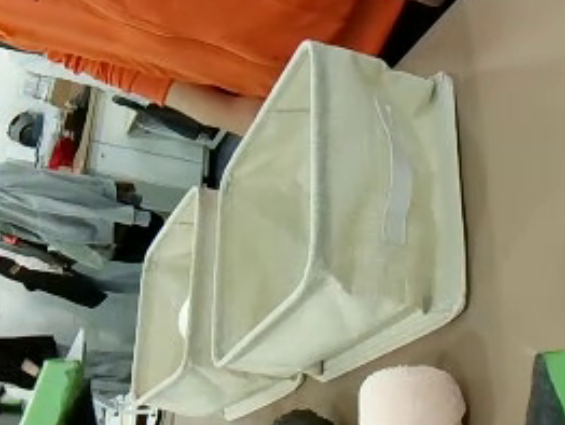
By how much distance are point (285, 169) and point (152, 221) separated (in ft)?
7.106

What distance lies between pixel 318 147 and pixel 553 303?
20.2 cm

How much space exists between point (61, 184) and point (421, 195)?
239.9cm

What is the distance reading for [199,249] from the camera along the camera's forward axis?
2.737ft

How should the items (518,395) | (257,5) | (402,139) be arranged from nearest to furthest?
(518,395) → (402,139) → (257,5)

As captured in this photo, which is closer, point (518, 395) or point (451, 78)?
point (518, 395)

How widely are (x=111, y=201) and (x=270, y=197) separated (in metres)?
2.085

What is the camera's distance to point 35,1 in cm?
78.3

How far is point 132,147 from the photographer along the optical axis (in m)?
4.560

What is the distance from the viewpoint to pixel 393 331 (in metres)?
0.625

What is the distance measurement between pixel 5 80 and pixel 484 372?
5.276 m

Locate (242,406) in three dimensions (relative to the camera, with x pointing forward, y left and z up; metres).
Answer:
(0.974, 0.052, -0.246)

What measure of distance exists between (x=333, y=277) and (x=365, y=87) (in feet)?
0.543

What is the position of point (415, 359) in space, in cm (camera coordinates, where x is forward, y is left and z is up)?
(63.5, -10.9, -12.2)

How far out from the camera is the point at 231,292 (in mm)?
808

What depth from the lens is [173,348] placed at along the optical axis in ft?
3.518

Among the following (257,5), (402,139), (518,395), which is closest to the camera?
(518,395)

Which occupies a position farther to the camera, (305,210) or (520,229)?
(305,210)

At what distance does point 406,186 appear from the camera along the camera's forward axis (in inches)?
23.15

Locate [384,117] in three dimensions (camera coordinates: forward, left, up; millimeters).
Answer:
(611, -81, 75)

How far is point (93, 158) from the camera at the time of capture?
4.420m

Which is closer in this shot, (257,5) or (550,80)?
(550,80)

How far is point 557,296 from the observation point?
0.484m
